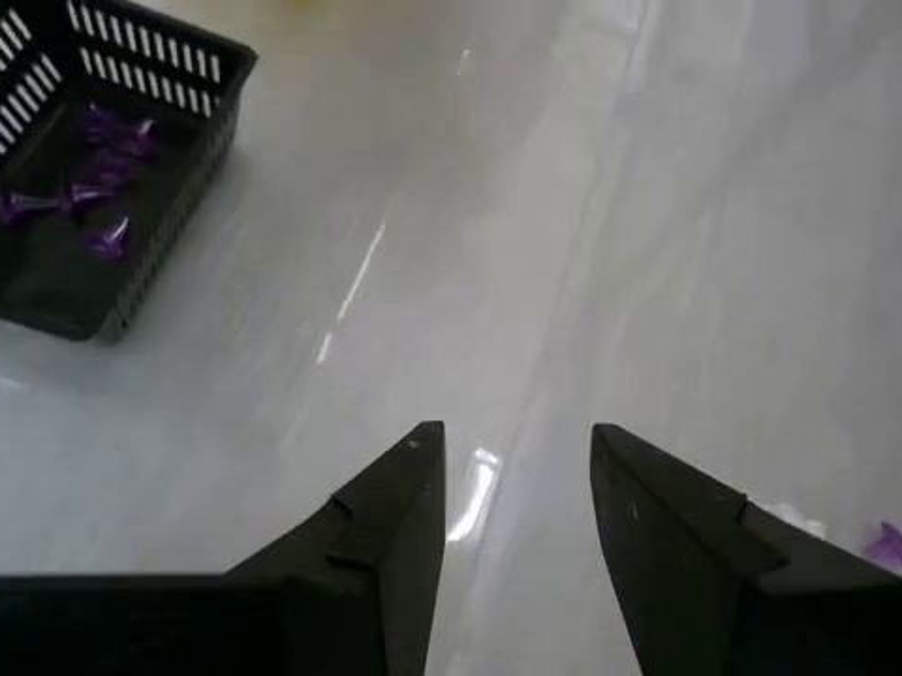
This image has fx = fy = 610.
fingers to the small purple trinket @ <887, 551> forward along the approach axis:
0.163 m
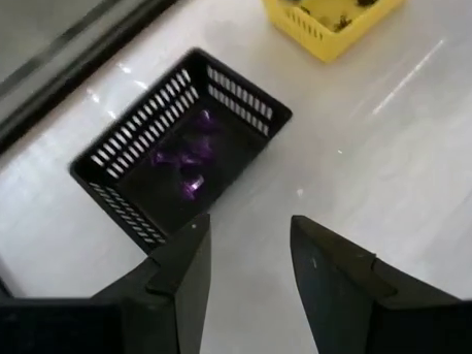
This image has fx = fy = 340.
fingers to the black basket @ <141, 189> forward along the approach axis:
0.189 m
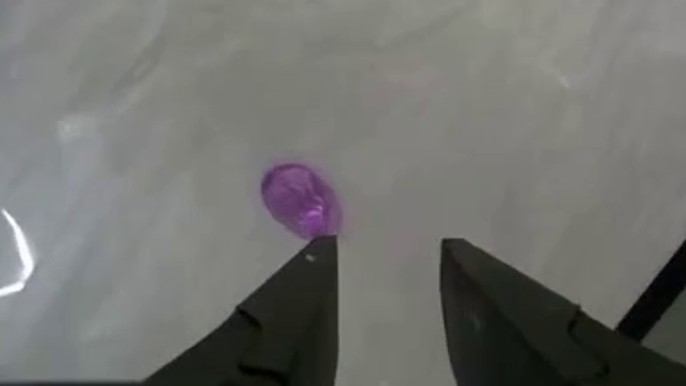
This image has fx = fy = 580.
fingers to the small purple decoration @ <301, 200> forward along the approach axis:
0.032 m
